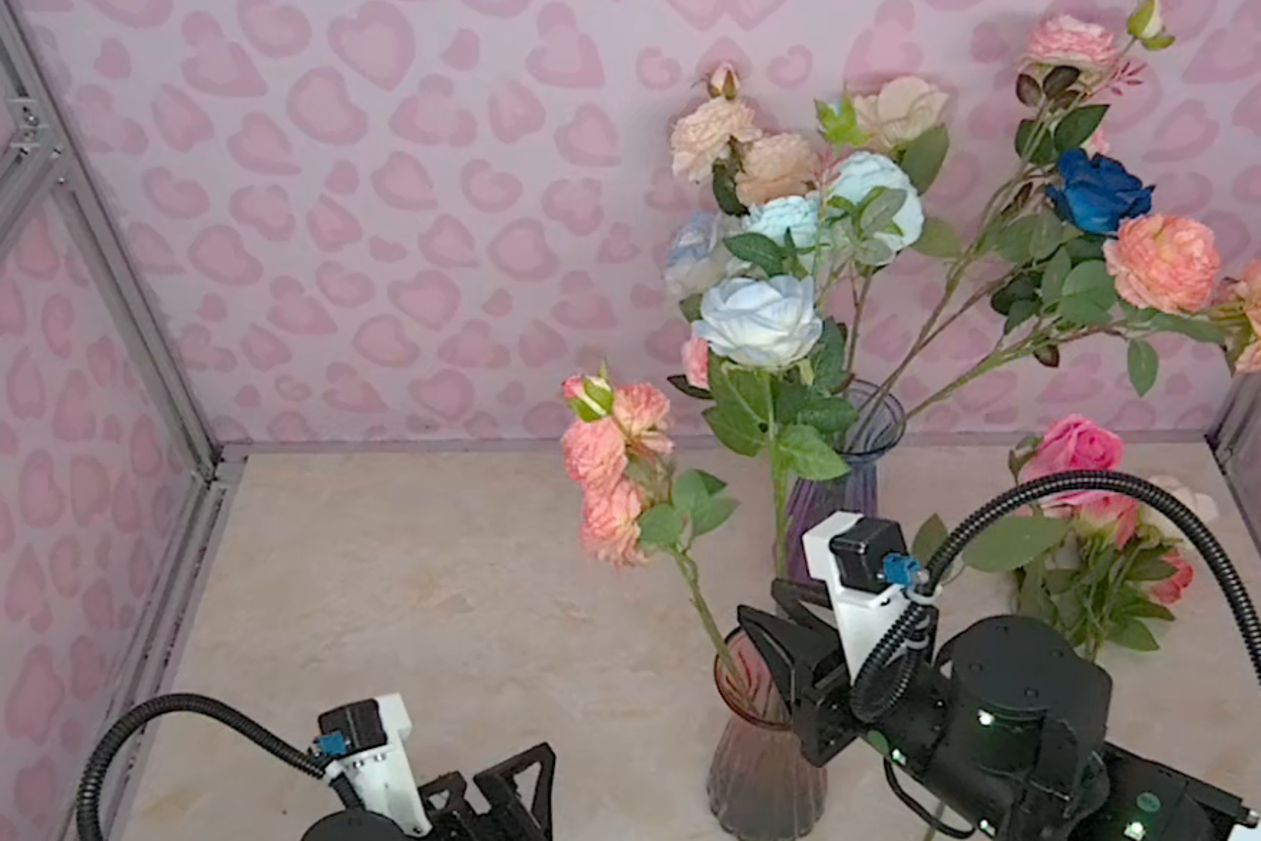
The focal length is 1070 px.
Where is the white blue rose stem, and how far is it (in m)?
(696, 259), 0.825 m
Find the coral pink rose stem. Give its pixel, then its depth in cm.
(1168, 289), 69.2 cm
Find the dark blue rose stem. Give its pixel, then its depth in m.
(1103, 198), 0.748 m
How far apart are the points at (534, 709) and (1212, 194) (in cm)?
81.7
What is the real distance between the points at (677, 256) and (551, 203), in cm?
26.2
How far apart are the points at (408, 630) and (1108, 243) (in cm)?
72.2
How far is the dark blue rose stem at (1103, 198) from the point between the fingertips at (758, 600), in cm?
37.7
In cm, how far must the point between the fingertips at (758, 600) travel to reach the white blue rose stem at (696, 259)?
29.6
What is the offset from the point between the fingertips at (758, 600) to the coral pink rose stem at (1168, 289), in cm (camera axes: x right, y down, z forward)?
26.6, -20.0, 1.4
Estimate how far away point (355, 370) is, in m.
1.191
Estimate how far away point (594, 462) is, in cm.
67.0
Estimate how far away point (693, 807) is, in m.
0.955
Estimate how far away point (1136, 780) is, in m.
0.531
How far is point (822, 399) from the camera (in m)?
0.760
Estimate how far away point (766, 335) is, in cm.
65.0
